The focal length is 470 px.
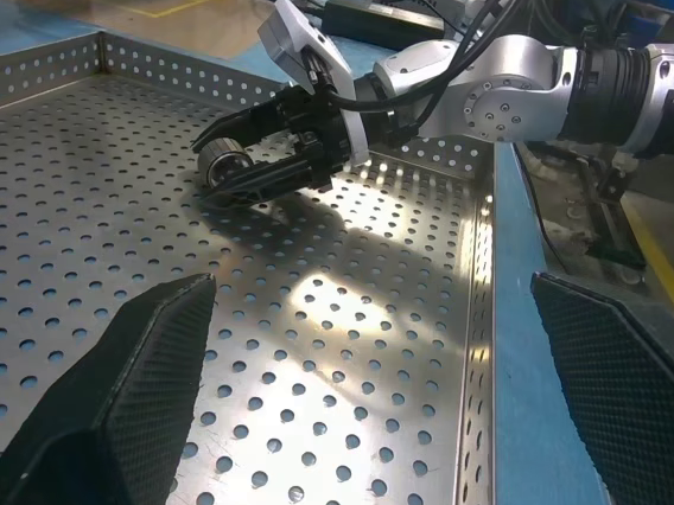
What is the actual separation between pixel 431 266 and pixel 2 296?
0.239 m

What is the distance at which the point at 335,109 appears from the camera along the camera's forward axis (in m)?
0.289

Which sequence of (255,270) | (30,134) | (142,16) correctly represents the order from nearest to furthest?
(255,270) → (30,134) → (142,16)

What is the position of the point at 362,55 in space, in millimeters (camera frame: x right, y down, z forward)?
(38, -294, 686)

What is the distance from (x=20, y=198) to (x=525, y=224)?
353 mm

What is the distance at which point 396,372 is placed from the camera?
0.740 ft

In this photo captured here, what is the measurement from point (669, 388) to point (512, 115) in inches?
10.78

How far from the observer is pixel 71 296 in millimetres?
229

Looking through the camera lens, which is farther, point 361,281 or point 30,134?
point 30,134

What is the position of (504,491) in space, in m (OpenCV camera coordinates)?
(0.066, 0.094, 0.183)

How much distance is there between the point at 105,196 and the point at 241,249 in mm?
105

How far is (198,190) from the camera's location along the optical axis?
33.0 cm

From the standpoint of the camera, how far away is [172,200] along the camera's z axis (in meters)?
0.312

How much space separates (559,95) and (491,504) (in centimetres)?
24.4

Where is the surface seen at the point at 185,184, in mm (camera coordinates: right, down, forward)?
(-110, -49, 333)

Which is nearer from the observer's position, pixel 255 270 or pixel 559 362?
pixel 559 362

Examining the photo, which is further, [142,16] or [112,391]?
[142,16]

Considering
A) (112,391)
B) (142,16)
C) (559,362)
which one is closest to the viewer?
(112,391)

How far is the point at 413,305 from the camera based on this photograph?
0.876 ft

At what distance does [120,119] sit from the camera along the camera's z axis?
15.66 inches

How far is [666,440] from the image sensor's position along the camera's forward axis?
0.063 meters

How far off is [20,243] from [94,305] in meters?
0.069

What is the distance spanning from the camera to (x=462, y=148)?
0.412 m
